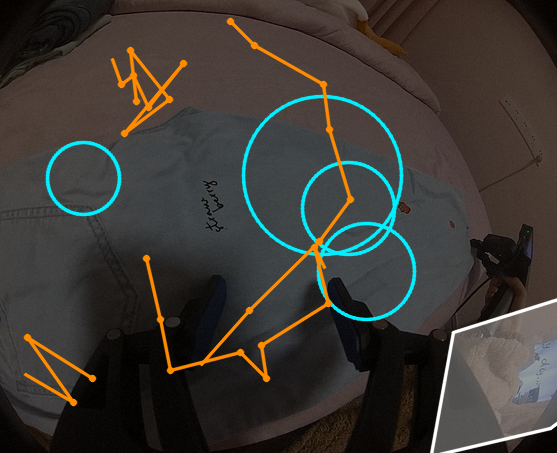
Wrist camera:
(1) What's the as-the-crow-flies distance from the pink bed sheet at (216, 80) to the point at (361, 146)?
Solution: It's about 7.0 in.
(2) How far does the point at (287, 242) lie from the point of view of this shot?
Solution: That's 5.2 in.
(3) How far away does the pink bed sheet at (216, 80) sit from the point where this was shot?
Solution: That's 6.9 in.
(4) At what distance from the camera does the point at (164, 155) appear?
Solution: The camera is 4.7 in from the point at (164, 155).
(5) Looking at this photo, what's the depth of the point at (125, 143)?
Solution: Somewhere near 4.3 in.
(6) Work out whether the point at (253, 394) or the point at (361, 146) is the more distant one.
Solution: I'd go with the point at (361, 146).
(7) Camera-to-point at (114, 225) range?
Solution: It's about 3.5 in away.
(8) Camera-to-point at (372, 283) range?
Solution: 5.8 in.
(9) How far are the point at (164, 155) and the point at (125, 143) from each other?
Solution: I get 1.3 in.
